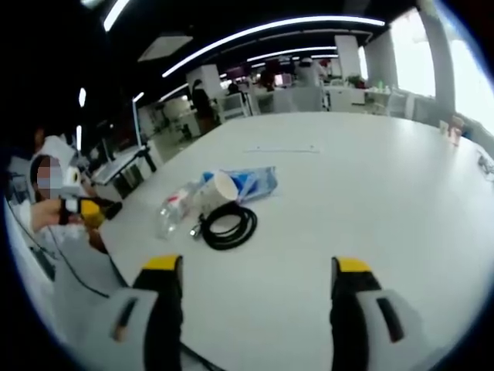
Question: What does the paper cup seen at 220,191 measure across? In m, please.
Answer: Around 0.055 m

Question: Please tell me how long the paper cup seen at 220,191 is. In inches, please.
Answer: Around 3.6 in

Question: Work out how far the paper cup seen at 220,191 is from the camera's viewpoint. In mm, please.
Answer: Around 297 mm

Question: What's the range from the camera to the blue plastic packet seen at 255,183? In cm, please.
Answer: Around 39.7 cm

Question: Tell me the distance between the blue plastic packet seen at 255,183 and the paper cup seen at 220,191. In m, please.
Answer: Around 0.120 m

